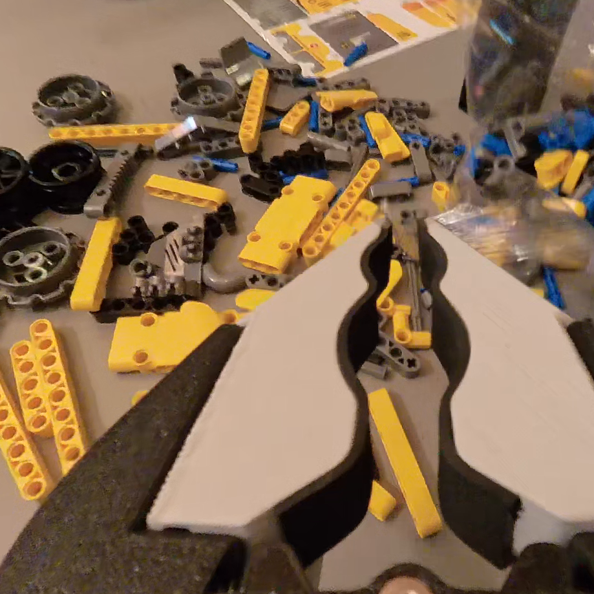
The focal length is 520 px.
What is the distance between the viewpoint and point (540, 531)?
0.060 meters

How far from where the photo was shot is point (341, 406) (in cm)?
8.0

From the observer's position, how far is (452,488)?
0.072 m

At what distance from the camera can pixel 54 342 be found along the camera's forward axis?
0.230 meters

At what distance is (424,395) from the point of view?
209 mm

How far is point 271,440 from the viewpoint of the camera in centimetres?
7.7

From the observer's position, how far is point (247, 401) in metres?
0.084

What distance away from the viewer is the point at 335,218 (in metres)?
0.258
